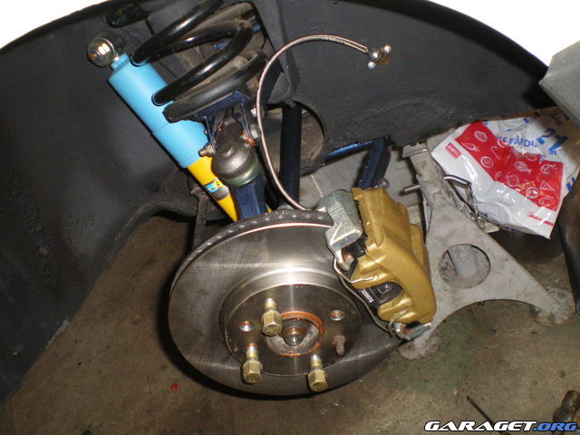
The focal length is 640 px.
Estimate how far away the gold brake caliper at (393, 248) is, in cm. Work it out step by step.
Endpoints: (384, 189), (384, 321)
Real size ~ 15.0 cm
Size in the image = 321 - 189 = 132 px
Distance = focal length * real size / size in the image = 640 * 15.0 / 132 = 72.7 cm
